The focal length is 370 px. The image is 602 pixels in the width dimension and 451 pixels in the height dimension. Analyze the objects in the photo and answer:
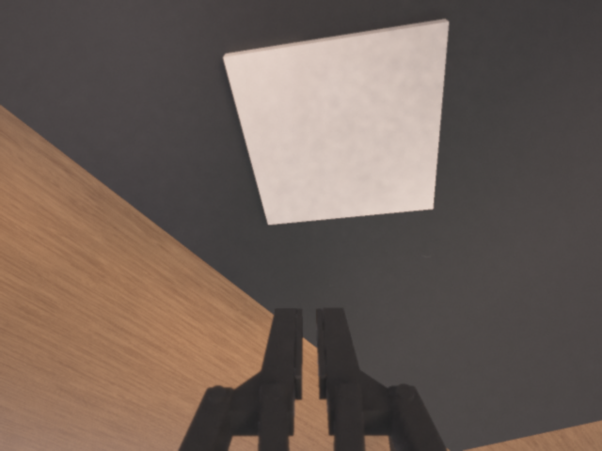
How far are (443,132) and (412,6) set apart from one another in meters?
0.06

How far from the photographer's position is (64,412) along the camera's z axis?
2103 millimetres

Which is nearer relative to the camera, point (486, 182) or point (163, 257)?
point (486, 182)

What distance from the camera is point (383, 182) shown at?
18.9cm

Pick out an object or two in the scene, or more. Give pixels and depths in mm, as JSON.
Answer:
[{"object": "tile", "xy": [343, 121], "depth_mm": 169}]

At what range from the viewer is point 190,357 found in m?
1.68

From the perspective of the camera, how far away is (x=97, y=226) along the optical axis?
1205 mm

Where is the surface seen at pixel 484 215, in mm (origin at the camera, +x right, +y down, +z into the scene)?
(102, -5, 206)

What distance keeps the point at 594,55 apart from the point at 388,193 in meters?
0.10

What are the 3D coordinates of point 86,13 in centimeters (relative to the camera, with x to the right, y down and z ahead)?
(-8.7, -8.6, 15.0)

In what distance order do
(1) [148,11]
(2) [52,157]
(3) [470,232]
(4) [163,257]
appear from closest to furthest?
1. (1) [148,11]
2. (3) [470,232]
3. (2) [52,157]
4. (4) [163,257]

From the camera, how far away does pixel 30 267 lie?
1341mm

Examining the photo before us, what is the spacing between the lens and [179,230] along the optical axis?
0.727 feet

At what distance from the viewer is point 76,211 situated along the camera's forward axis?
1.17 m

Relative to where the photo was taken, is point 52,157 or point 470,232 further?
point 52,157

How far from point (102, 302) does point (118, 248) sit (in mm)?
332

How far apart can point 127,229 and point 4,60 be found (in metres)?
1.14

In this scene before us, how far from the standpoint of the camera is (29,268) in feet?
4.41
